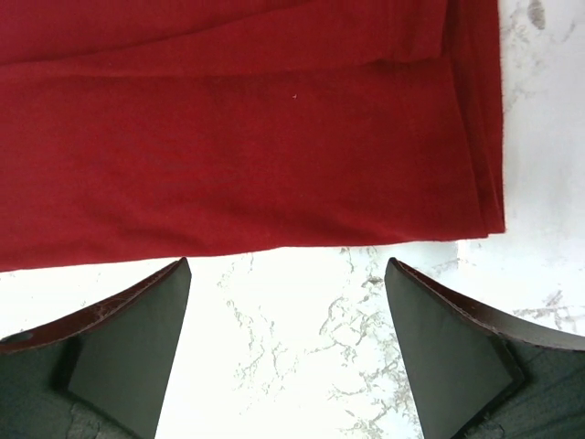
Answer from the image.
The straight-line distance between the gripper tips and the red cloth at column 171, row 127 is 0.129 m.
